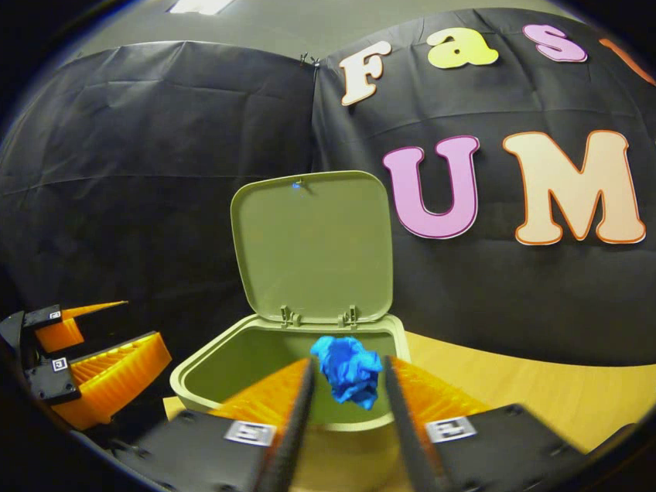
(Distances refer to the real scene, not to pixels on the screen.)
Input: What's the distance between pixel 501,241 and pixel 521,339?
Output: That's roughly 0.305 meters.
Input: Depth to pixel 196,283, please.
Output: The camera is 0.927 meters from pixel 196,283.
Input: In three-dimensional space, how far apart are pixel 195,323 and pixel 196,283?
Output: Just about 0.204 meters.
Input: What is the depth value of pixel 361,165?
Output: The depth is 0.844 meters.
Input: Could you estimate how far pixel 501,241 is from the camera?
Output: Somewhere near 0.520 meters.
Input: Which is farther out, pixel 307,380 or pixel 552,189?
Output: Pixel 552,189.
Input: Could you estimate how far pixel 521,339 is from the camera?
Output: The camera is 0.484 meters from pixel 521,339.
Input: Estimate the distance between the camera and pixel 195,323.
Output: The depth is 0.934 meters.
